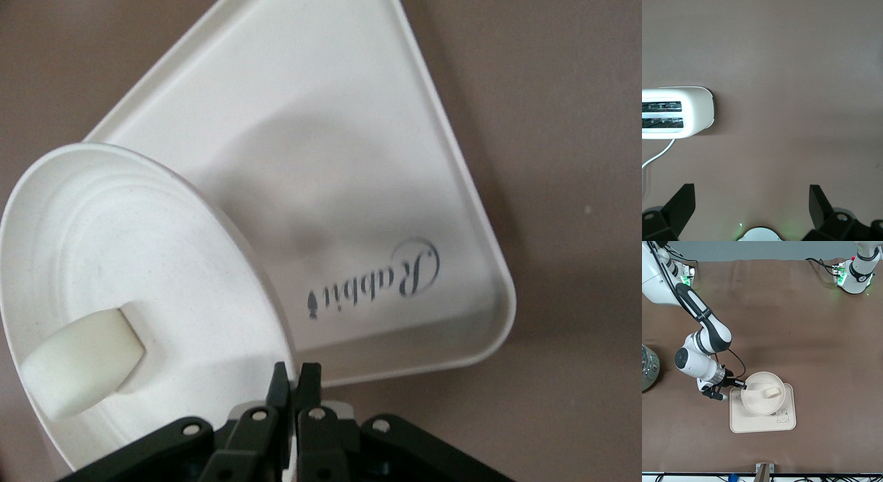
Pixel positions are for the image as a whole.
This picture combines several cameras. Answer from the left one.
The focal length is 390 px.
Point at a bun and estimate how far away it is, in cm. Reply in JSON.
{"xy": [81, 365], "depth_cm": 19.7}
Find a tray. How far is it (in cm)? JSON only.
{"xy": [331, 151], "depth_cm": 20.5}
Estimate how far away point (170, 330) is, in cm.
20.8
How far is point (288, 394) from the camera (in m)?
0.137
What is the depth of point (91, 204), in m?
0.197
